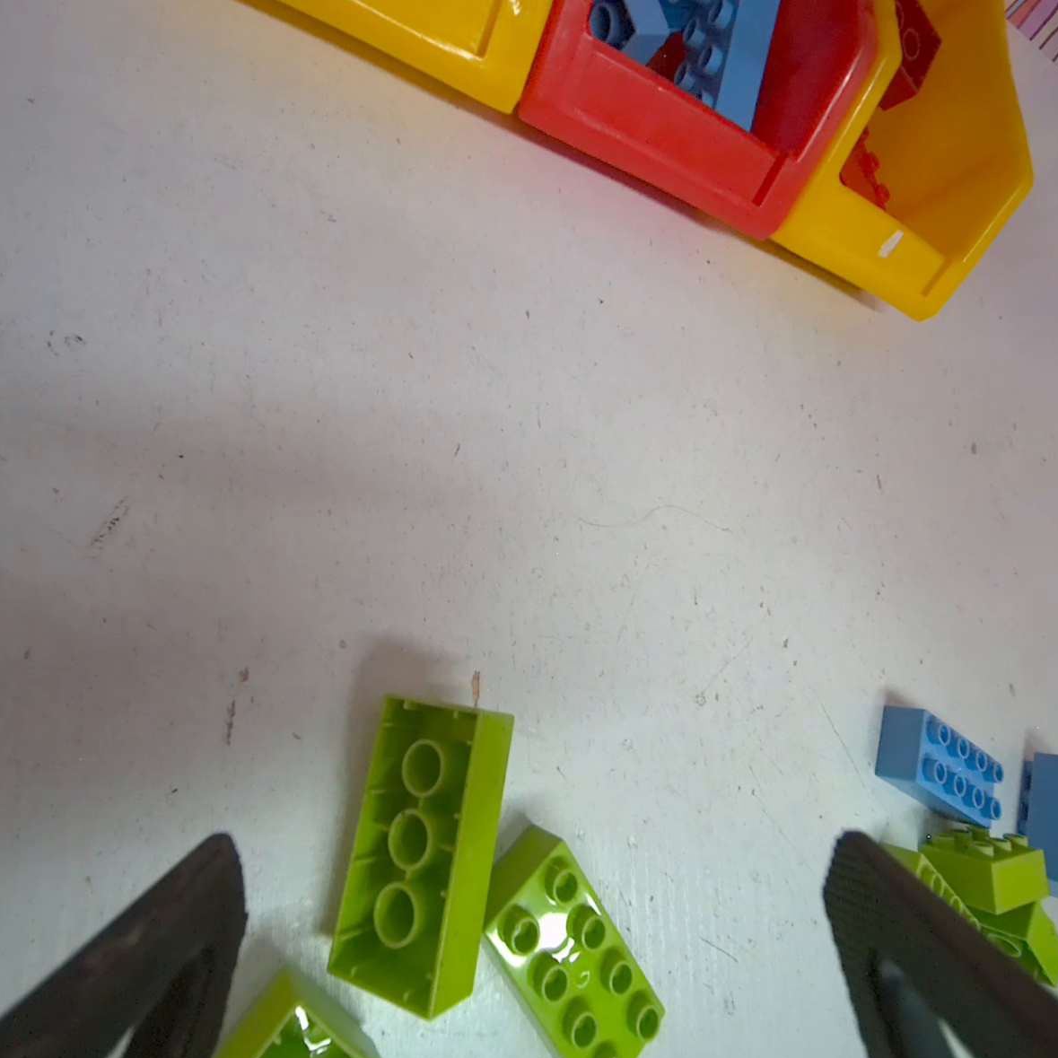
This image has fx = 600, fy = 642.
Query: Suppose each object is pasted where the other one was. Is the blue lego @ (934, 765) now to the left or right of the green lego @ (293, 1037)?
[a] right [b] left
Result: [b]
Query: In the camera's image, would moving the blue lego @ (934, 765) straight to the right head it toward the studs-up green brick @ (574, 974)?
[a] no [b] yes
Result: [a]
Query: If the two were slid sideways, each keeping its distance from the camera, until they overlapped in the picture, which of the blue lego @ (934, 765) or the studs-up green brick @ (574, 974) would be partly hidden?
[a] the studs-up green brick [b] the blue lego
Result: [b]
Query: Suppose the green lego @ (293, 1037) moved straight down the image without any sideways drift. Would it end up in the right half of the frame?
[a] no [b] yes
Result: [a]
